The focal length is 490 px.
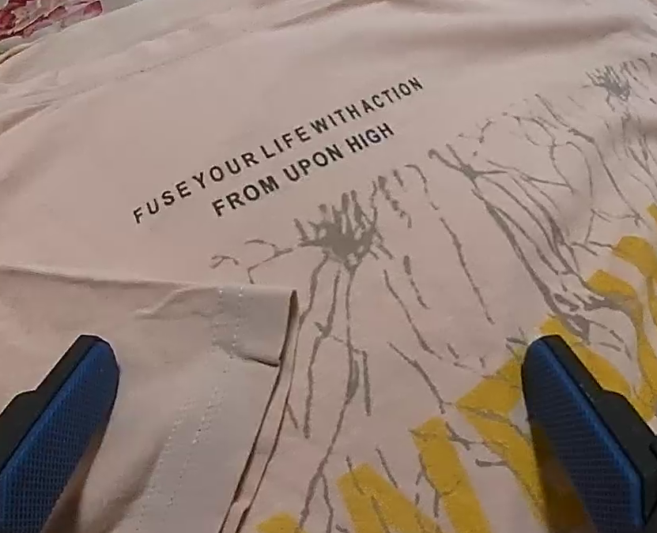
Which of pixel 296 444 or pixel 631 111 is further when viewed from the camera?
pixel 631 111

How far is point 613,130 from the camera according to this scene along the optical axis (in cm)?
14.9

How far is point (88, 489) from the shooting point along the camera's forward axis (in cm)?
9.4

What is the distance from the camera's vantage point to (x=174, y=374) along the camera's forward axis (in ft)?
0.358

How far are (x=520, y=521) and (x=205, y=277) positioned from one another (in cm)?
9.6

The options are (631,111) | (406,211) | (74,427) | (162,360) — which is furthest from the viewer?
(631,111)

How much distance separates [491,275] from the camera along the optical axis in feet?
0.401

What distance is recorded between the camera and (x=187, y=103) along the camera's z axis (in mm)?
152

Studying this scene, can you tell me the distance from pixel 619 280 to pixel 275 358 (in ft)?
0.312

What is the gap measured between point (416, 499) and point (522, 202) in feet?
0.282

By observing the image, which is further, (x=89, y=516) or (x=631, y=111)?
(x=631, y=111)

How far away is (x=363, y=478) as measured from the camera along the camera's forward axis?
9.9cm

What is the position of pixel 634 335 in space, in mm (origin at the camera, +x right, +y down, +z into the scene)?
(81, 21, 112)

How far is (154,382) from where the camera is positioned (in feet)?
0.354

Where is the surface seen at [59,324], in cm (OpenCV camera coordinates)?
(-6.9, 1.7, 11.3)

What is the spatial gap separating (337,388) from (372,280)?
0.029 meters

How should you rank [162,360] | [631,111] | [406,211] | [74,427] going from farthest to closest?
[631,111] > [406,211] > [162,360] > [74,427]

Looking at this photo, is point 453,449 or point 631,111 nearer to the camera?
point 453,449

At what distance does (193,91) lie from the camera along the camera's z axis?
0.508 ft

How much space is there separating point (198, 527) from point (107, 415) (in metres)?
0.033

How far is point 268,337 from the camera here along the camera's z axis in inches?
4.50

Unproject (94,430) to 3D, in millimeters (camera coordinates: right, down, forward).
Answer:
(-54, 40, 101)

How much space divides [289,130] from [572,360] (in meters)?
0.103
